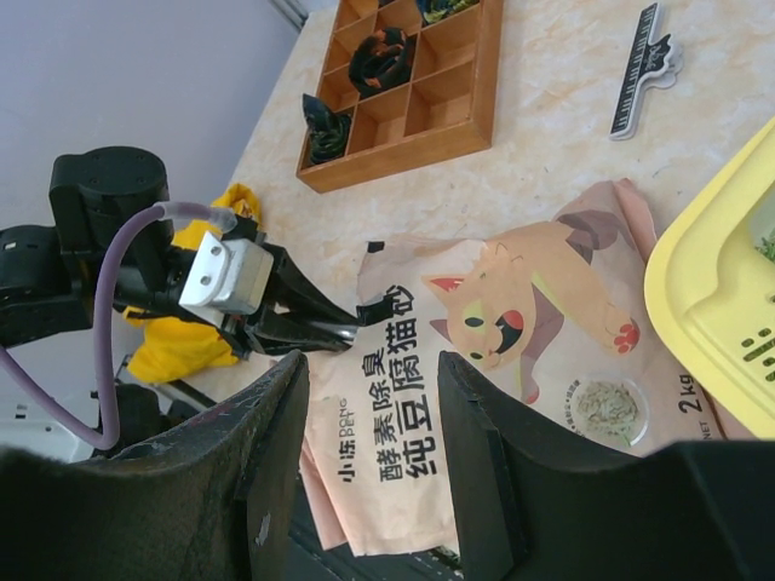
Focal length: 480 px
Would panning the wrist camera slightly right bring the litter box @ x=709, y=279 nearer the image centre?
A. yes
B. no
A. yes
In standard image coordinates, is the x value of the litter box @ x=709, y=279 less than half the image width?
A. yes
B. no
B. no
